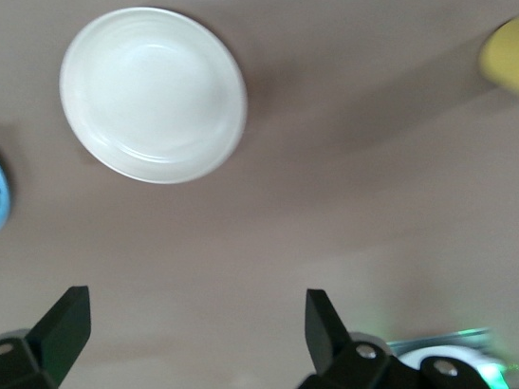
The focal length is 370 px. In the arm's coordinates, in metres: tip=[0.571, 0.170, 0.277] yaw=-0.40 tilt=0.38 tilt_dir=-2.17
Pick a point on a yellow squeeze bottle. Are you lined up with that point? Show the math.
Yellow squeeze bottle: at (506, 53)
Going straight down, the gripper lands at: (231, 102)
Offset right in the image ≈ 0.257 m
Offset up in the image ≈ 0.058 m
Image right, in the arm's axes = (cos(yaw), sin(yaw)) = (cos(-0.40), sin(-0.40)) = (0.921, -0.389)
Image up, in the arm's axes = (-sin(yaw), cos(yaw)) = (0.389, 0.921)
Move = offset right × image right + offset up × image up = 0.257 × (0.921, -0.389) + 0.058 × (0.389, 0.921) = (0.259, -0.047) m
Goal = tip + move = (0.571, 0.170) + (0.259, -0.047) = (0.830, 0.123) m
Distance to move = √(0.259² + (-0.047)²) = 0.263 m
Lined up (within 0.02 m)? 0.263 ≥ 0.02, so no
